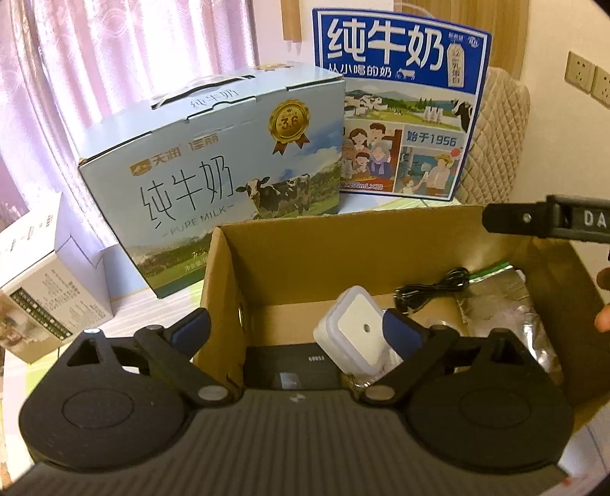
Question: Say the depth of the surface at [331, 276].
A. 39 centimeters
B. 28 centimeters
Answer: B. 28 centimeters

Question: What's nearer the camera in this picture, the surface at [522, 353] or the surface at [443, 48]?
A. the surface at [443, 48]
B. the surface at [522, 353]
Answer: B. the surface at [522, 353]

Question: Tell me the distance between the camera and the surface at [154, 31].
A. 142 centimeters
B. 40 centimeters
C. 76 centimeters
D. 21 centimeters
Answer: C. 76 centimeters

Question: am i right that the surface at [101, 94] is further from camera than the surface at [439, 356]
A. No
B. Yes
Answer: B. Yes

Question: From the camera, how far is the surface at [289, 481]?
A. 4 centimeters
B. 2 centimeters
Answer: A. 4 centimeters

